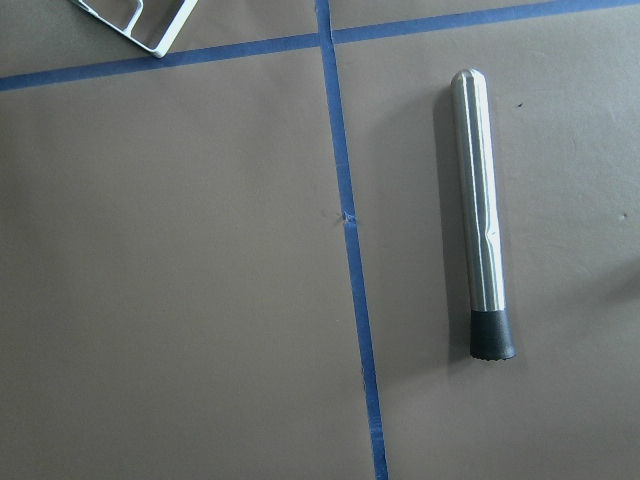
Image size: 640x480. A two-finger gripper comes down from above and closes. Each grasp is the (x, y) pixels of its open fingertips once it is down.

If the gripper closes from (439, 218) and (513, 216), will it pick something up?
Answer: Yes

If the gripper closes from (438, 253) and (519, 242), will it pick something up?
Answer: Yes

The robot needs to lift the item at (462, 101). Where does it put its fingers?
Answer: [[446, 218], [506, 213]]

